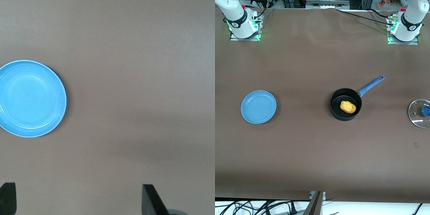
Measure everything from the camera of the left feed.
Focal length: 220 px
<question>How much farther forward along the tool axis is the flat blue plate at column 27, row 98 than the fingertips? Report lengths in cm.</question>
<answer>39.8 cm.</answer>
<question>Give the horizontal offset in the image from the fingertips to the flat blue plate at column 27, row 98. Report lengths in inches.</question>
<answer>6.3 in to the left.</answer>
